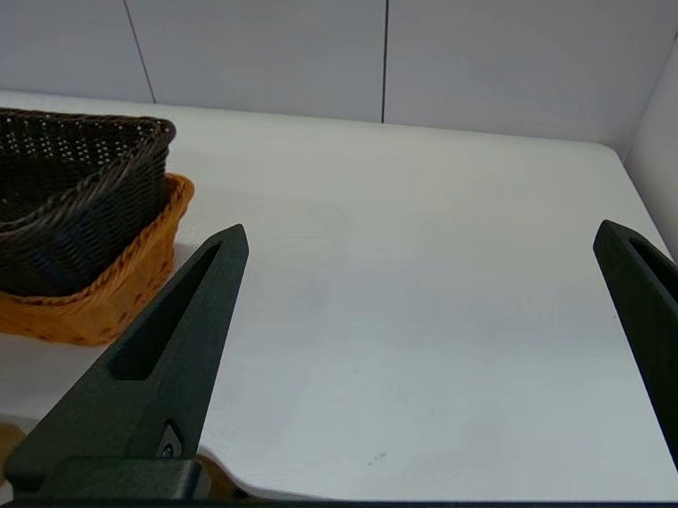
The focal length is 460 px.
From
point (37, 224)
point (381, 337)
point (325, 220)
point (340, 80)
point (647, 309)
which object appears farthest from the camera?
point (340, 80)

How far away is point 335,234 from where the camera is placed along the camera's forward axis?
570 millimetres

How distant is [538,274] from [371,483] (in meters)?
0.318

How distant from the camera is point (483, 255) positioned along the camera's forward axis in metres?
0.551

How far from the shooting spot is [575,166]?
2.390 ft

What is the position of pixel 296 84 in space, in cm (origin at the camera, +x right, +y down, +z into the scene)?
(-7.0, -28.5, 77.0)

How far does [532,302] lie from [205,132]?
57.1 cm

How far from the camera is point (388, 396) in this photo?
15.85 inches

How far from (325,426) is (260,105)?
602mm

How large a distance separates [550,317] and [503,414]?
0.141 m

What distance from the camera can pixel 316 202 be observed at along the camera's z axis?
0.620m

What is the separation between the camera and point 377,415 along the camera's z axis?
15.30 inches

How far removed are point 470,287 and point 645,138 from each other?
437mm

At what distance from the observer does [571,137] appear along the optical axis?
755mm

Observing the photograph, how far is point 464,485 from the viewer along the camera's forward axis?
0.344 meters

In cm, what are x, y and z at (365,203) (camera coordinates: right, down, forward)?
(3.6, -6.7, 62.4)

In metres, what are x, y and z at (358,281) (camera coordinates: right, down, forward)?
(0.022, 0.031, 0.510)

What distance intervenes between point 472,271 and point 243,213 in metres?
0.297

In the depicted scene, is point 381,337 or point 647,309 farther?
point 381,337

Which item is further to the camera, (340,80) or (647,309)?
(340,80)

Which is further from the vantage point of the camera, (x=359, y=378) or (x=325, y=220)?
(x=325, y=220)

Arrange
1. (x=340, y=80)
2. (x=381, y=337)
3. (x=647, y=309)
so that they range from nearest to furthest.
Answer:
1. (x=647, y=309)
2. (x=381, y=337)
3. (x=340, y=80)

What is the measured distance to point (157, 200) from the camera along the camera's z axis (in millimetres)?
463
